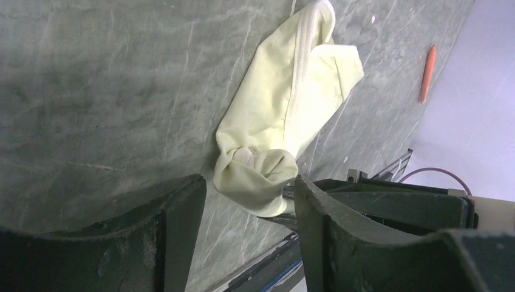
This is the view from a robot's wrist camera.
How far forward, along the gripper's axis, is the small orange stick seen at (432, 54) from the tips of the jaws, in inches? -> 12 in
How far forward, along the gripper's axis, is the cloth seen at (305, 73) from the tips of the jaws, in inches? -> 2 in
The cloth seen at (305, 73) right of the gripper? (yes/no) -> yes
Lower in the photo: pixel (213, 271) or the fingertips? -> pixel (213, 271)
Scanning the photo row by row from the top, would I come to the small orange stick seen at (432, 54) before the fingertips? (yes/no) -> yes
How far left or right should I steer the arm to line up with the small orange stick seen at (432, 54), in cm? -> 28 cm to the right
